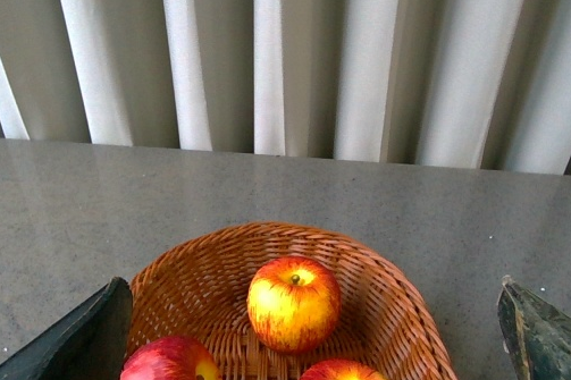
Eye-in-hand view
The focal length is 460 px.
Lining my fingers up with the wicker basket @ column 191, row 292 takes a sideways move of 77 mm to the left.
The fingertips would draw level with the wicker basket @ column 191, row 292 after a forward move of 228 mm.
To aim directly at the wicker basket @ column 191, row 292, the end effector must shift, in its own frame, down.
